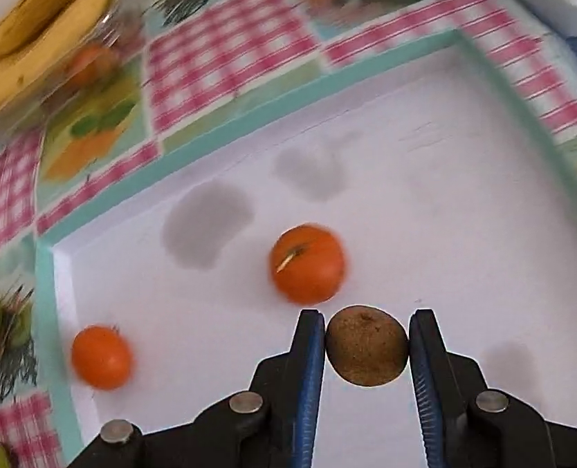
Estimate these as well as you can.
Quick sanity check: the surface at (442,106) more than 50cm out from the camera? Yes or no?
no
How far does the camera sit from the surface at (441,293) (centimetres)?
Roughly 17.3cm.
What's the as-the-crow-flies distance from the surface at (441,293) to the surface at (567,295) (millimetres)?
They're about 57mm apart.
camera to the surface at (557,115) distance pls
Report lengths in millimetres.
It's roughly 185mm from the lens.
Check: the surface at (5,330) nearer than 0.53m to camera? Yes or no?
yes
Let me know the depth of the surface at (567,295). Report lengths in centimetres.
15.4cm.
